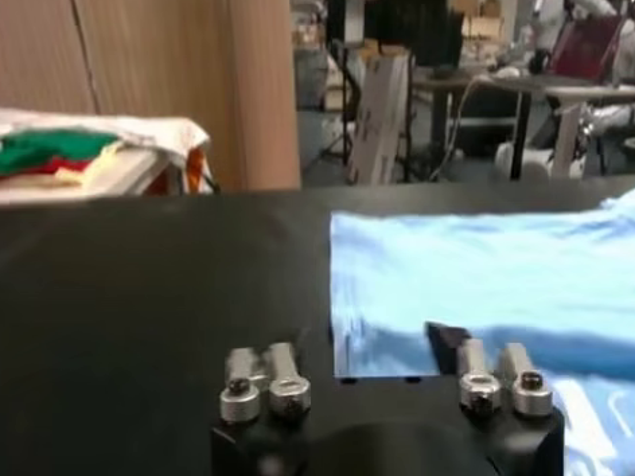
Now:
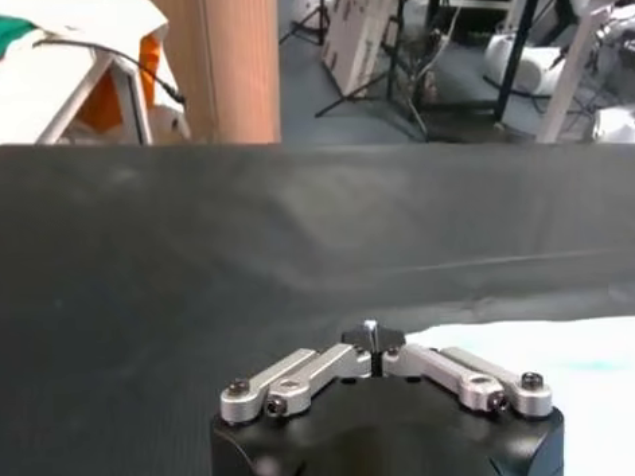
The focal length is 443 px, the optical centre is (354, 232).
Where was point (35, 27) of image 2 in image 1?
[119, 139]
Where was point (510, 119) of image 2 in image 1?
hidden
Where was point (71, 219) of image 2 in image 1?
[139, 225]
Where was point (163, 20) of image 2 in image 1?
[206, 137]
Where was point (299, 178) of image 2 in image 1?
[288, 203]
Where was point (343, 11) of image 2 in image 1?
[362, 134]
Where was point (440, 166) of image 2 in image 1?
[390, 194]
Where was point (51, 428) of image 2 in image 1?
[124, 303]
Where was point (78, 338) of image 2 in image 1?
[140, 271]
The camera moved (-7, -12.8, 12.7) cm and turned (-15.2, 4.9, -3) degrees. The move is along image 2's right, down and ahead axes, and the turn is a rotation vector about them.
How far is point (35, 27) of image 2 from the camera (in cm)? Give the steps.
Same point in image 1: (119, 139)
Lens distortion: small
Corrected for the turn = (119, 139) rotated by (15.2, -4.9, 3) degrees = (48, -20)
Disparity in y = -20 - 27 = -47 px
Pixels from centre = -20 - 232 = -252 px
Depth = (focal length * move down - pixels from centre * move ahead) / disparity = (443 * (-12.8) - (-252) * 12.7) / (-47) = (-5670.4 - (-3200.4)) / (-47) = -2470 / (-47) = 52.6 cm
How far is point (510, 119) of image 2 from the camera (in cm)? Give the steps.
Same point in image 1: hidden, so can't triangulate
Depth ≈ 246.4 cm
